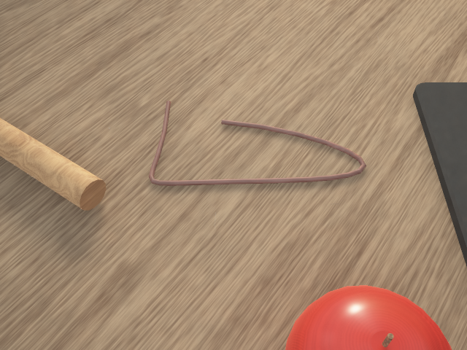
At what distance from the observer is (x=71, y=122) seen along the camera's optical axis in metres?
0.403

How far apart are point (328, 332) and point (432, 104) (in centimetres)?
25.0

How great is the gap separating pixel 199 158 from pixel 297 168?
7.7cm

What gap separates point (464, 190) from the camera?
33.7 cm

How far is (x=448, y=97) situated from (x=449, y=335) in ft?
0.665

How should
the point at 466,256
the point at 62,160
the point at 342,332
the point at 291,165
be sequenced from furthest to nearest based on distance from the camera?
1. the point at 291,165
2. the point at 62,160
3. the point at 466,256
4. the point at 342,332

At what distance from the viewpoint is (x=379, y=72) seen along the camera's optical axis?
1.433 feet

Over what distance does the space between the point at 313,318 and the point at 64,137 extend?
0.261 m

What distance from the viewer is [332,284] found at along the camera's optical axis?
307 mm

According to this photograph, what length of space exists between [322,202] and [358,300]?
128 mm

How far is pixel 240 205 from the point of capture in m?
0.346

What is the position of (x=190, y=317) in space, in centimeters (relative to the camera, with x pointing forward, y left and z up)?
(29.4, 2.7, -8.8)

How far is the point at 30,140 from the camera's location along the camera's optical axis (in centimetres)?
35.7

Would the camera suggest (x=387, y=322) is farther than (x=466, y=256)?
No

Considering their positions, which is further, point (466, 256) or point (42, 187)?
point (42, 187)

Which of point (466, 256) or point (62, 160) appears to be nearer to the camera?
point (466, 256)

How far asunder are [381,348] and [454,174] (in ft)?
0.613

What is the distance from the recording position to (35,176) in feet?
1.140

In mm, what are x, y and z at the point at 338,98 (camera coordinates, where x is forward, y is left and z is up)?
(416, -91, 67)

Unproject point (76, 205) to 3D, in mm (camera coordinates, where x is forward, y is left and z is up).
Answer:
(338, 112, -21)

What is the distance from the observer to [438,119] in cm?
38.1

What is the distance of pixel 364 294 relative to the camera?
22.9cm

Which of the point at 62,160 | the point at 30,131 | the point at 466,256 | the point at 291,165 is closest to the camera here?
the point at 466,256
